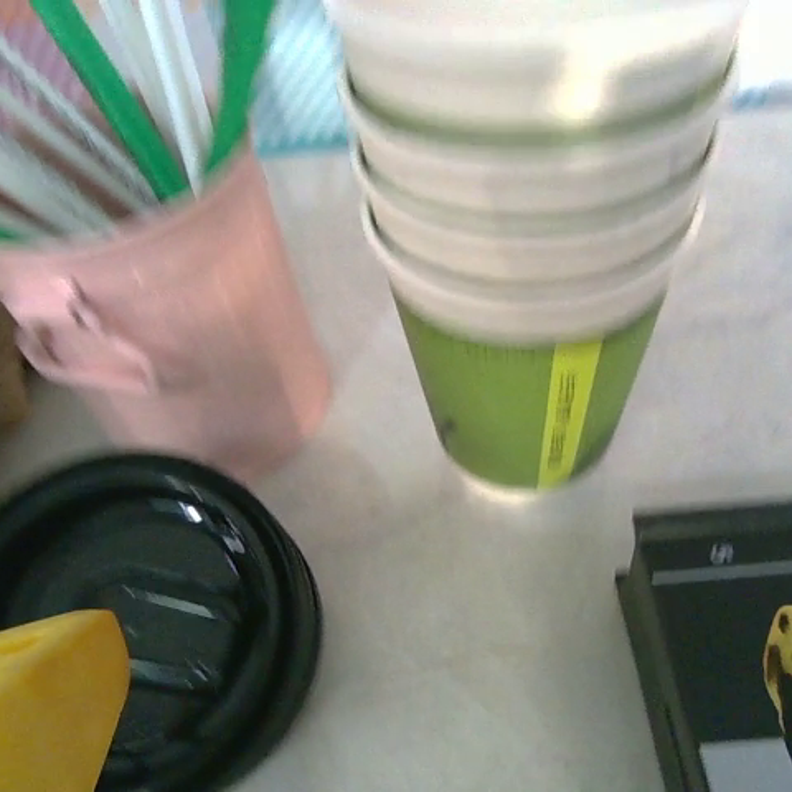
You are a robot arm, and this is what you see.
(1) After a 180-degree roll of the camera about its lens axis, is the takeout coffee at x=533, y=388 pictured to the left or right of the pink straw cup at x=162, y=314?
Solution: left
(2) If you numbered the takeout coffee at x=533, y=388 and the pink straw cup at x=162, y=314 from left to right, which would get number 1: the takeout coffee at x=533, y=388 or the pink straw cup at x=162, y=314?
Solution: the pink straw cup
